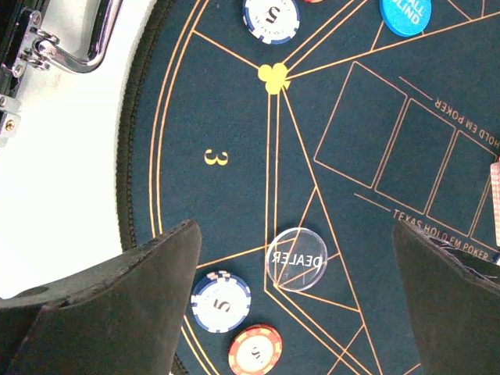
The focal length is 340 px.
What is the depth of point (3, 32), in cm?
16.4
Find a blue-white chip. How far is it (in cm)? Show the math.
Location: (272, 16)
Edge pixels: (244, 22), (299, 22)
Size in the image = 299 − 244 = 55 px
Real size ≈ 4.0 cm
Distance from the camera = focal length × real size ÷ size in the image = 340 × 4.0 ÷ 55 = 24.7 cm
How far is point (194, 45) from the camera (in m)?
0.23
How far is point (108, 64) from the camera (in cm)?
21.2
